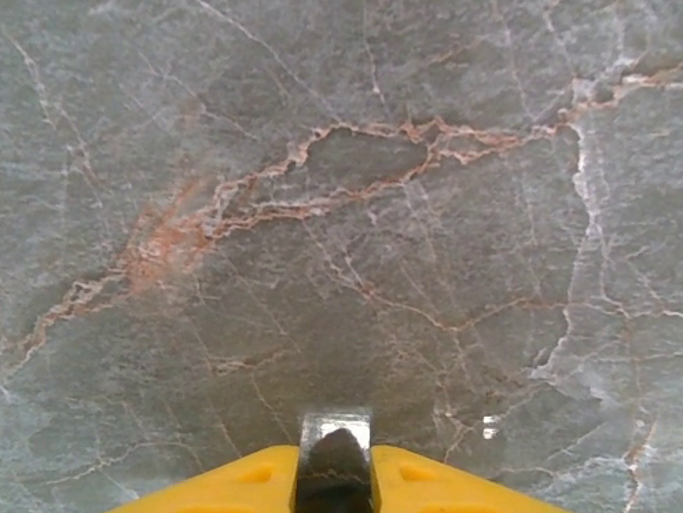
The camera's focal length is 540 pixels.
(1) Can you tell how far the spot at (554, 460) is from the camera?
Solution: 9.1 centimeters
(2) What depth does the camera see the spot at (367, 497) at?
Solution: 9.1 centimeters
(3) How far does the spot at (441, 212) lie from the point of view of this shot?
Solution: 7.8 centimeters
(4) Give the 3D distance separating the spot at (441, 212) and the spot at (184, 182).
Solution: 3.7 centimeters
(5) What's the camera's distance to the spot at (674, 297)?
Solution: 8.1 centimeters
(6) Distance between the spot at (94, 414) and the spot at (674, 297) please
Solution: 9.5 centimeters
(7) Find the depth of the spot at (184, 182).
Solution: 7.7 centimeters
(8) I need to know if the spot at (94, 414) is closer than 20 centimeters to the camera.
Solution: Yes
